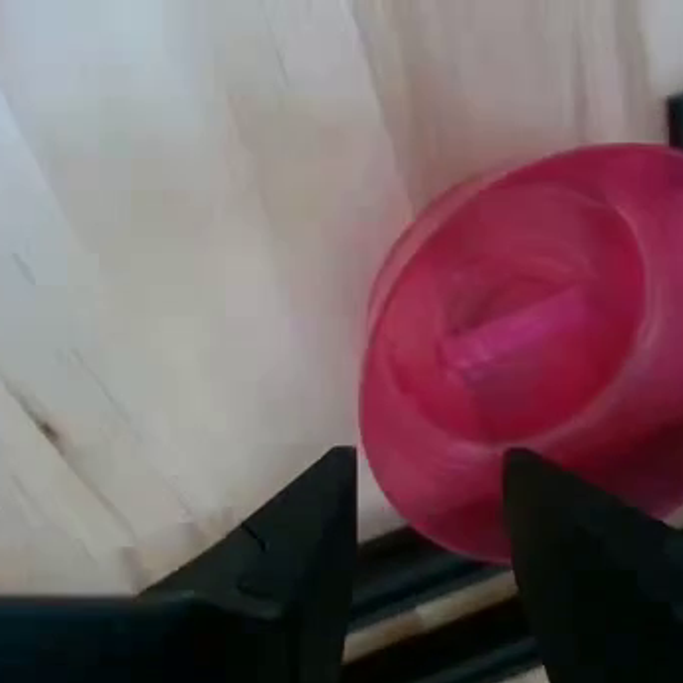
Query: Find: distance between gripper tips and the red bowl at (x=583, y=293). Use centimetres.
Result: I'd put it at 12.1 centimetres.
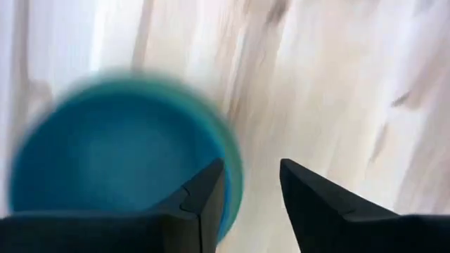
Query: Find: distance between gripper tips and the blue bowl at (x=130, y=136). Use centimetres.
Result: I'd put it at 16.6 centimetres.
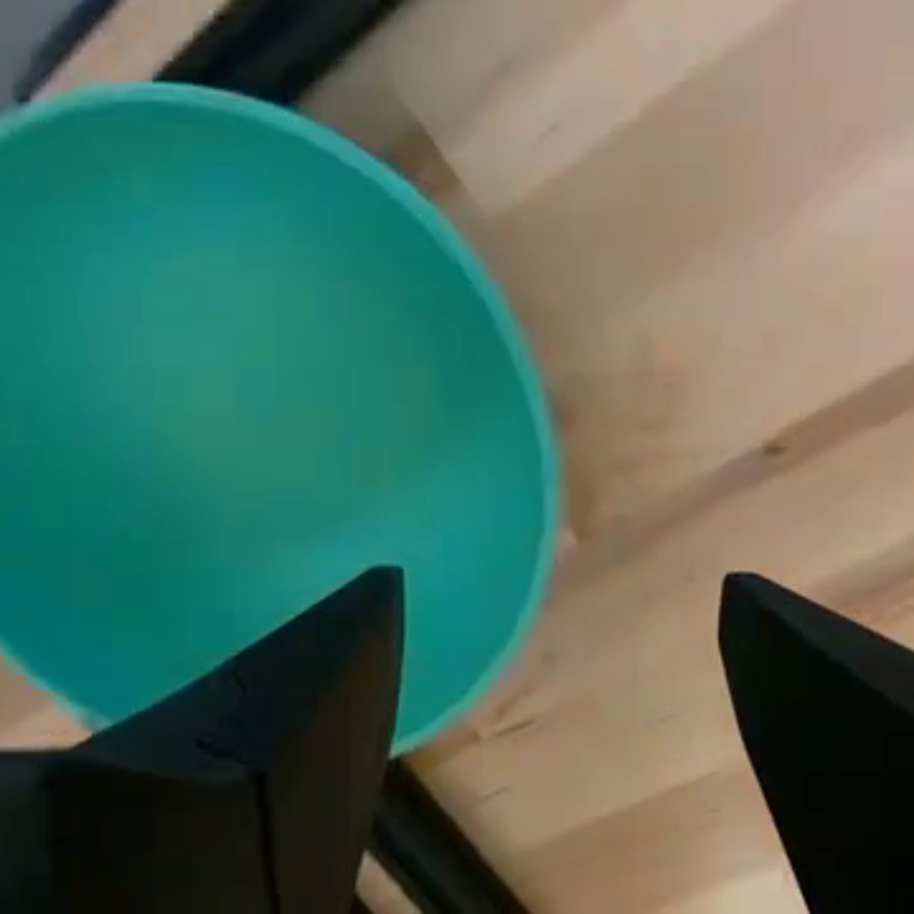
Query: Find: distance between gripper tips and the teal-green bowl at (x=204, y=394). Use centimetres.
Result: I'd put it at 15.9 centimetres.
